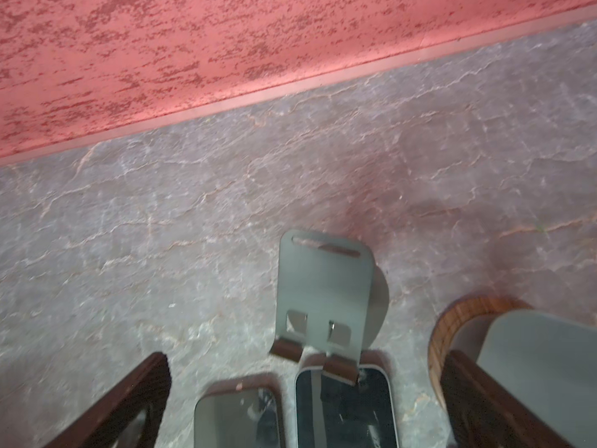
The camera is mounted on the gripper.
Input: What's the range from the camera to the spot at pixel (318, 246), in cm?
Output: It's roughly 17.3 centimeters from the lens.
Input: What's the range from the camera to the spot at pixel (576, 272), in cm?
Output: It's roughly 20.7 centimeters from the lens.
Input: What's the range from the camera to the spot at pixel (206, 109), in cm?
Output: It's roughly 35.3 centimeters from the lens.
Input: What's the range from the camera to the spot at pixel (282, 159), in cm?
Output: It's roughly 30.1 centimeters from the lens.
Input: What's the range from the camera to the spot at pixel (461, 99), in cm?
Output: It's roughly 27.0 centimeters from the lens.
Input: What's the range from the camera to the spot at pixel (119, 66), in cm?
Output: It's roughly 31.8 centimeters from the lens.
